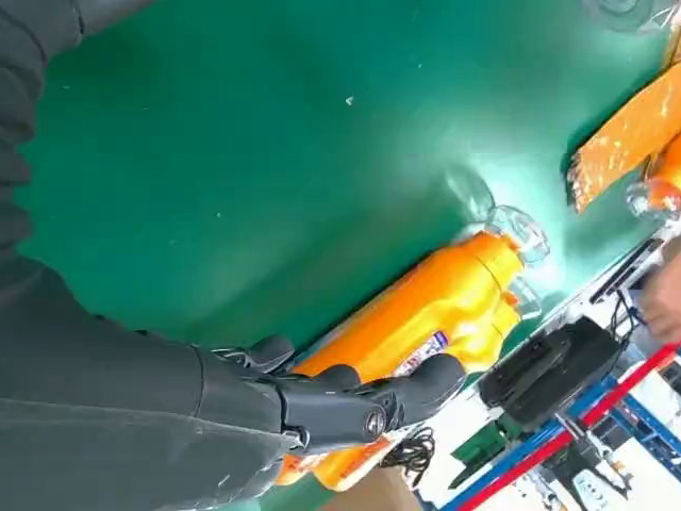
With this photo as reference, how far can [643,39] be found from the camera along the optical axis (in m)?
0.35

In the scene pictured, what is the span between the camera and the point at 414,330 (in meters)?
0.35

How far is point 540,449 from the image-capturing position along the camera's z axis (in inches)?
82.51

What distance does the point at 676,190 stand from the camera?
1.608 ft

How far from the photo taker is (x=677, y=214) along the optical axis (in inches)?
19.63

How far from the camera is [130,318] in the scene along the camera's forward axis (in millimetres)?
256
